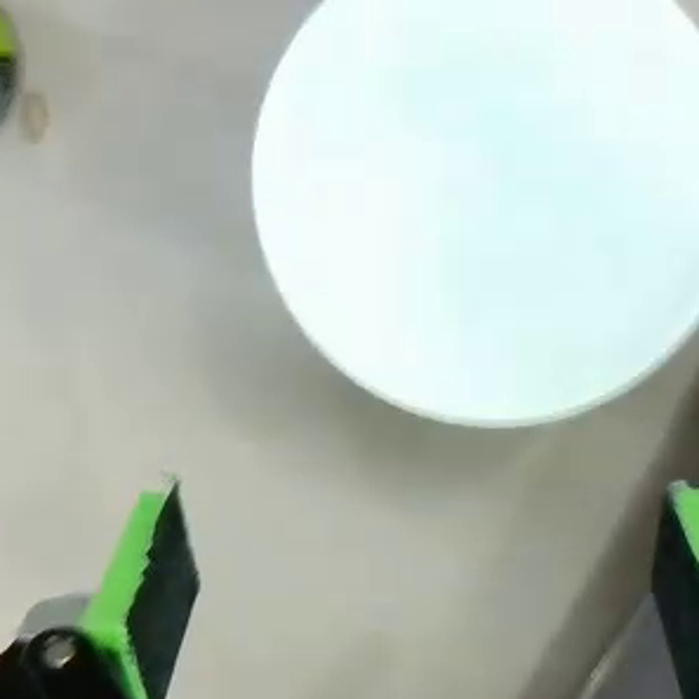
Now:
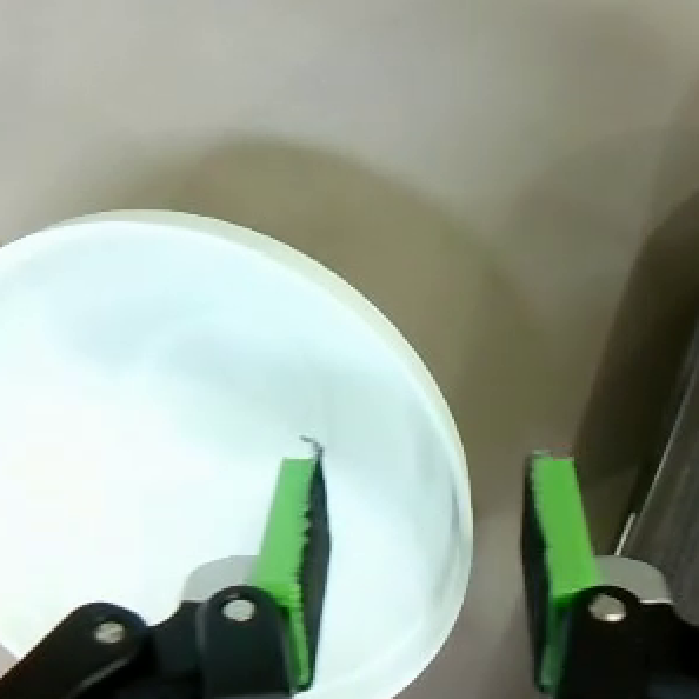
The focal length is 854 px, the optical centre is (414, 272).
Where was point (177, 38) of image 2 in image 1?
out of view
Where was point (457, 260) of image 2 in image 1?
hidden
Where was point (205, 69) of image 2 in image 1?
out of view
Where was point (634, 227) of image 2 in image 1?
out of view
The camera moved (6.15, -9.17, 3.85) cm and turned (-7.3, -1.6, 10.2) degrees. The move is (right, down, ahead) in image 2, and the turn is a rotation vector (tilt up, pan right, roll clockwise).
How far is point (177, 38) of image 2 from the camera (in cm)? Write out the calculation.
Same point in image 1: out of view, so can't triangulate
Depth by eye: about 17.0 cm
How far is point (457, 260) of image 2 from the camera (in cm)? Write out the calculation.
Same point in image 1: hidden, so can't triangulate
Depth by eye: about 17.9 cm
